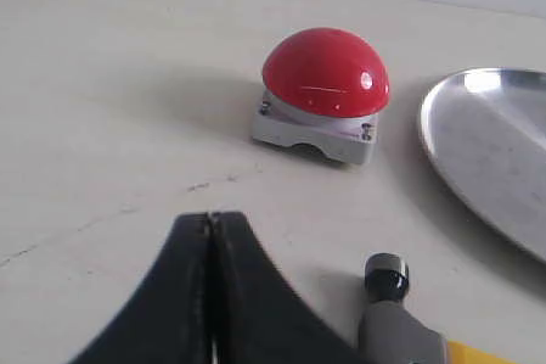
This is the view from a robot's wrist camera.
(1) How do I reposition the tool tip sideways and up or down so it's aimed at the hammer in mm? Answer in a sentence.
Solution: To center the hammer on the tool axis, the gripper moves 95 millimetres to the right and 133 millimetres down.
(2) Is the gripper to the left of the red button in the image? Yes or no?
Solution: Yes
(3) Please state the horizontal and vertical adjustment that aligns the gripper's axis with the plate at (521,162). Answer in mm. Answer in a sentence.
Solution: The gripper should go 238 millimetres to the right and 133 millimetres down.
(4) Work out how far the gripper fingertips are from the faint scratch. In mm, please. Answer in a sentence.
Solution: The gap from the gripper tips to the faint scratch is around 252 millimetres.
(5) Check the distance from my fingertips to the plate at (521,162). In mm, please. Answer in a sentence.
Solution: The plate is located 412 millimetres from the end effector's fingertips.
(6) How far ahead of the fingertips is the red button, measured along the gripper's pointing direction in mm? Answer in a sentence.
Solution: Counting only the direction the gripper points, the red button is ahead of the jaw tips by 282 millimetres.
